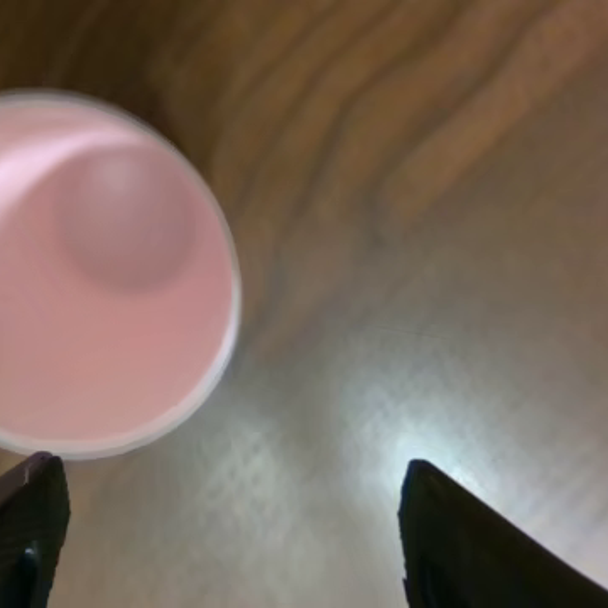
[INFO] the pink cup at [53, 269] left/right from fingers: 5.8 cm to the left
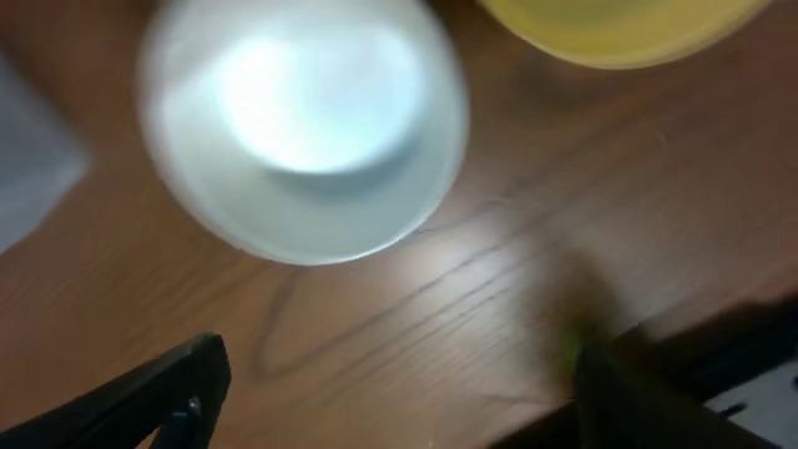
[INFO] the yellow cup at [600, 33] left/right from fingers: 9.0 cm to the right
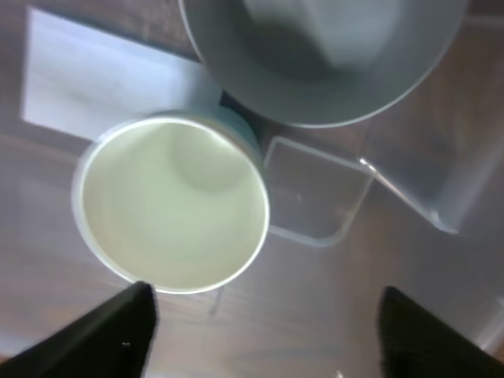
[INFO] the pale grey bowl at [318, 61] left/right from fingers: 3.4 cm to the right
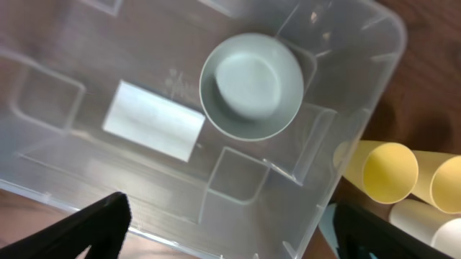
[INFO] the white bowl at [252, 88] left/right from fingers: 3.2 cm to the right
